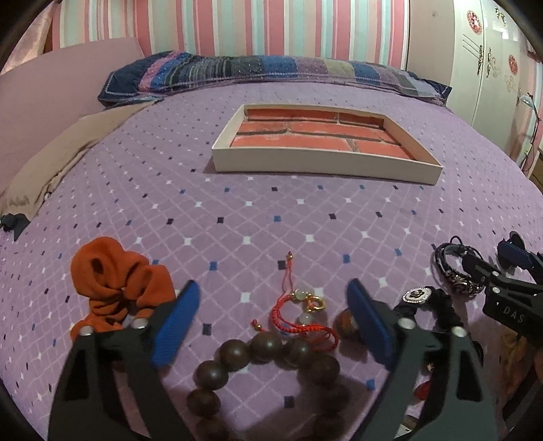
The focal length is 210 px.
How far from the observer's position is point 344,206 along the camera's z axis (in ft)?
0.700

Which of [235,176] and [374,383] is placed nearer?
[374,383]

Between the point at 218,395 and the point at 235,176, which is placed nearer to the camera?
the point at 218,395

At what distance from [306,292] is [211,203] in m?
0.135

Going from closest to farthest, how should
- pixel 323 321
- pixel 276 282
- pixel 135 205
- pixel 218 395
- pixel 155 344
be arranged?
pixel 155 344, pixel 218 395, pixel 323 321, pixel 276 282, pixel 135 205

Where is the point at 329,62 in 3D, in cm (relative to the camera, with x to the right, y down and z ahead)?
(31.0, -86.2, 85.2)

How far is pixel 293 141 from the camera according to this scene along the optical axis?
0.328 metres

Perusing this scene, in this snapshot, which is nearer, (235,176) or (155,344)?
(155,344)

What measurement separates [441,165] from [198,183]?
0.349m

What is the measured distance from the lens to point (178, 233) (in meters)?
0.185

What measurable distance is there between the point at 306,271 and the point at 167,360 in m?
0.119

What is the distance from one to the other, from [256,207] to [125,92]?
4.036ft

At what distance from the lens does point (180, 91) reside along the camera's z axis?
837 mm

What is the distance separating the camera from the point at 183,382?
9.6 centimetres

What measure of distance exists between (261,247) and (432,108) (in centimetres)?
129.3

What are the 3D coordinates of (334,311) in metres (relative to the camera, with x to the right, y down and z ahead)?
(0.044, 0.063, 0.134)

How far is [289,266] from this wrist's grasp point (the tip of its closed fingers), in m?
0.034

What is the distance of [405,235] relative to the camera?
0.598 feet

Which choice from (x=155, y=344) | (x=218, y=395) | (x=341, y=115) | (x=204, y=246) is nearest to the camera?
(x=155, y=344)

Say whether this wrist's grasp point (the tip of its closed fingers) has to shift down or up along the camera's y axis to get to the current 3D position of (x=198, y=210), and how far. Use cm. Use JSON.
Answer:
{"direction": "up", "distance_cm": 4.8}

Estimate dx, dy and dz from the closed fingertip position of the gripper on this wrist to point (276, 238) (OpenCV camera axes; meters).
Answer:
(0.004, -0.021, 0.052)

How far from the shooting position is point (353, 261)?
0.534 feet

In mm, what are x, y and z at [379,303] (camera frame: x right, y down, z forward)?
(50, 37, 82)

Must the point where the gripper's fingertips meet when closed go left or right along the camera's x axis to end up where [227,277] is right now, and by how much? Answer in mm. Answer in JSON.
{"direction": "left", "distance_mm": 34}

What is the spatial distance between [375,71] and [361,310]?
1.329 metres

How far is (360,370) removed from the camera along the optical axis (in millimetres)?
102

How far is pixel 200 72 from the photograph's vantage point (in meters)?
0.822
